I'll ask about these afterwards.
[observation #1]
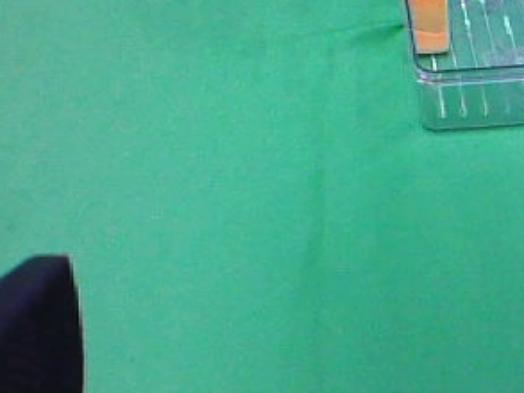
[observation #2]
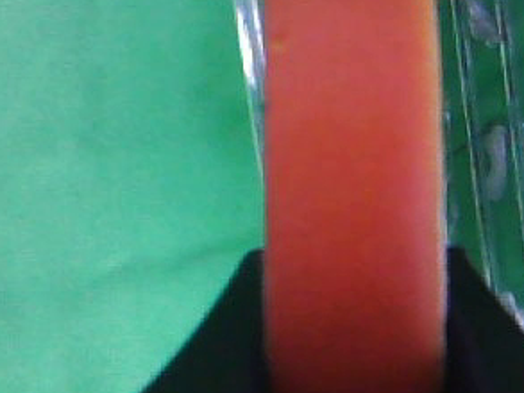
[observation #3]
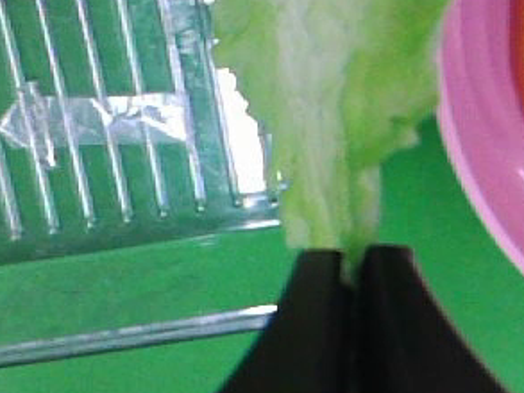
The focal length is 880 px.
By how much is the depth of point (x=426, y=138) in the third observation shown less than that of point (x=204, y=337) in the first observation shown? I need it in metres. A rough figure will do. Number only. 0.14
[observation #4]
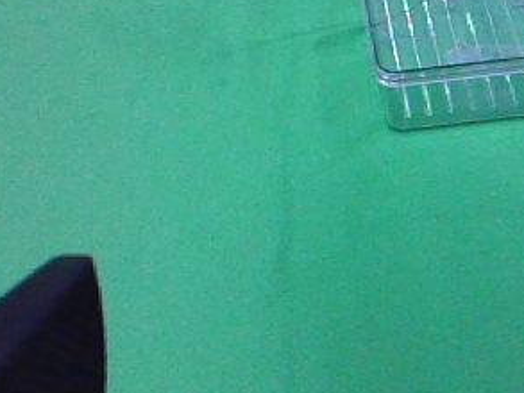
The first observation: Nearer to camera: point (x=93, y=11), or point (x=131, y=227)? point (x=131, y=227)
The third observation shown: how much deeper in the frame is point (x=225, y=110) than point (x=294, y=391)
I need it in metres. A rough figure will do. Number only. 0.17
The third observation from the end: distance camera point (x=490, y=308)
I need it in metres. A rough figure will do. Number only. 0.10
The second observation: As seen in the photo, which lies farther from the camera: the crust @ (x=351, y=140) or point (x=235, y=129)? point (x=235, y=129)
